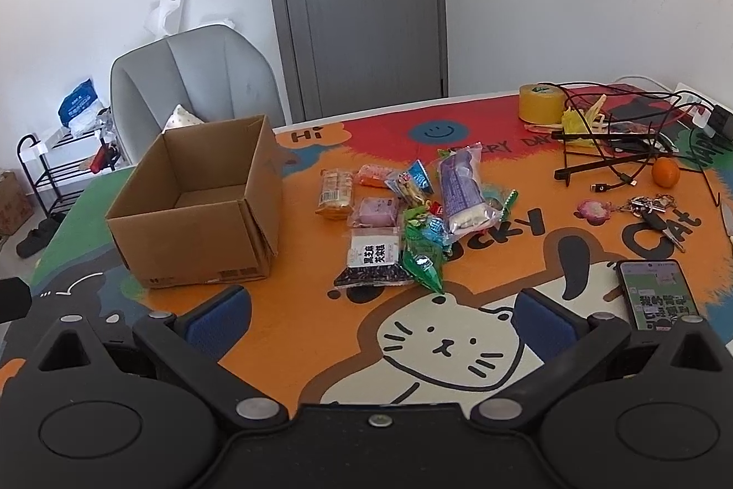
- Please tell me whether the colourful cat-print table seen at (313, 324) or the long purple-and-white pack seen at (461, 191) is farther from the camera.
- The long purple-and-white pack
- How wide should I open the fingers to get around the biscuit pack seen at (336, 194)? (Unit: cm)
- Roughly 4.2 centimeters
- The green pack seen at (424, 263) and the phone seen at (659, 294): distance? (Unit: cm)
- Roughly 23.1 centimeters
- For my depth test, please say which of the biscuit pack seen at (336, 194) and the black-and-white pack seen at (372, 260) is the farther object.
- The biscuit pack
